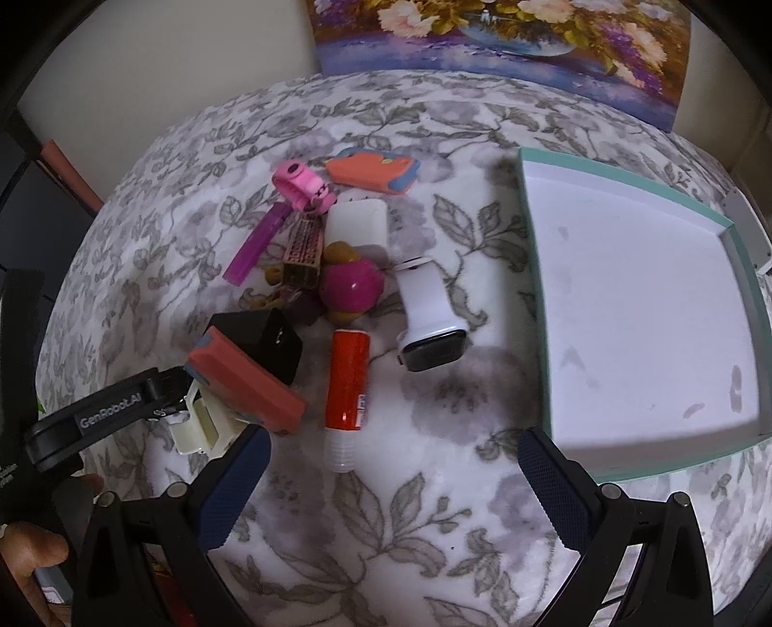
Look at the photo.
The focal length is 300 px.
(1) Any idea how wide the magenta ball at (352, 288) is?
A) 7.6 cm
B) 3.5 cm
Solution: B
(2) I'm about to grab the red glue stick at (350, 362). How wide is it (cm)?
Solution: 2.0 cm
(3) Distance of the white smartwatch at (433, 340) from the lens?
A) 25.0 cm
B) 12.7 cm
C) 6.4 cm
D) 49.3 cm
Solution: B
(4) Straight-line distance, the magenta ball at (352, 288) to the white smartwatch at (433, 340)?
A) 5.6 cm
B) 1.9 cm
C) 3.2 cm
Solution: A
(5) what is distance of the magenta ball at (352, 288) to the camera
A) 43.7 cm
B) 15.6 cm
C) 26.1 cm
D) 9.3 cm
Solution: B
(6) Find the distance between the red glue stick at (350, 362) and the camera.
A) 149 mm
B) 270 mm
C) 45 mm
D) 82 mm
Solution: A
